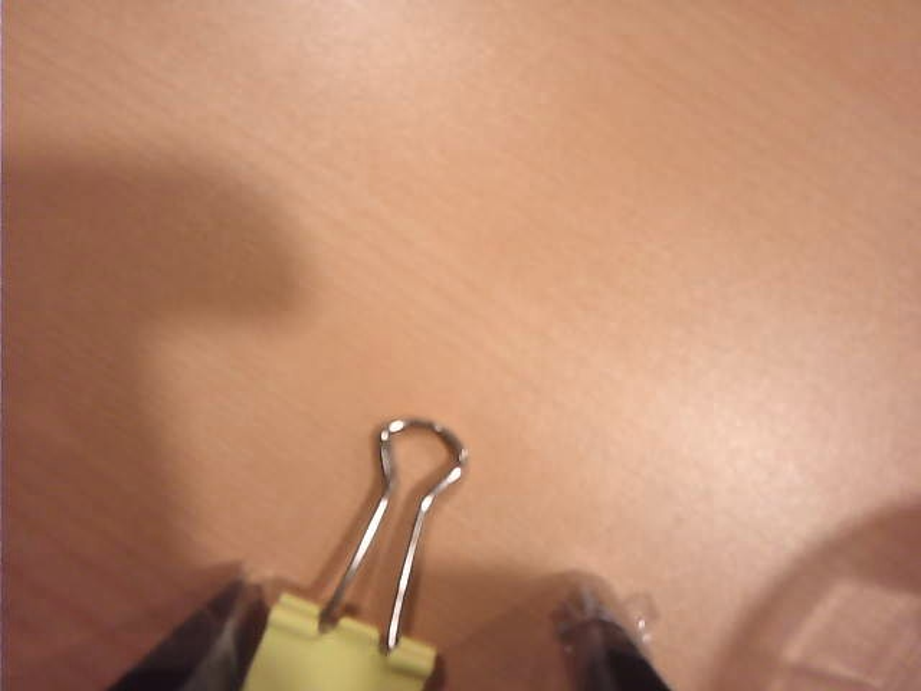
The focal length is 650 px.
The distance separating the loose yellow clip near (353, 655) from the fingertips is 0.010 m.
